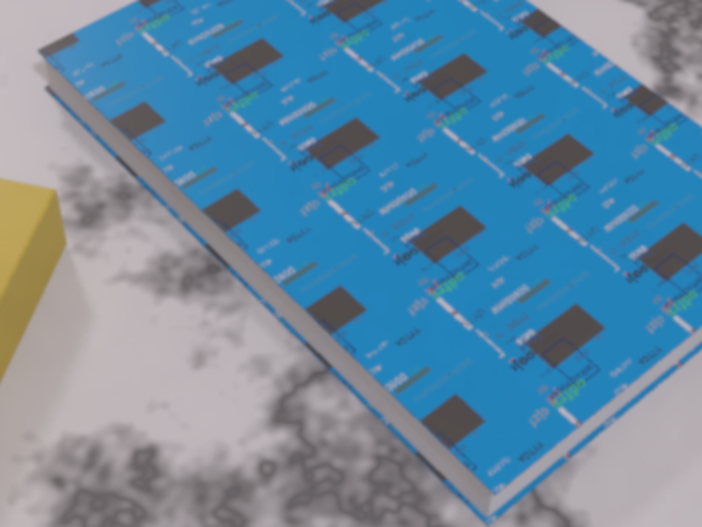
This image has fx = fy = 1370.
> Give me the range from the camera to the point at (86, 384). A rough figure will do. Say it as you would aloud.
Four hundred forty-six millimetres.
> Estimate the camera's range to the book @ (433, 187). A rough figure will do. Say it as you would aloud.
Four hundred seventy-seven millimetres.
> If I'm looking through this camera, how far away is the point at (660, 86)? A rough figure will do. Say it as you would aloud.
Five hundred forty-two millimetres.
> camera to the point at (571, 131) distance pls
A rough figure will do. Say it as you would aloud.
Four hundred ninety-six millimetres.
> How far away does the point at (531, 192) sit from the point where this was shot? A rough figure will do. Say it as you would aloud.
Four hundred seventy-seven millimetres.
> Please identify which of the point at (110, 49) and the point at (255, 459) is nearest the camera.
The point at (255, 459).
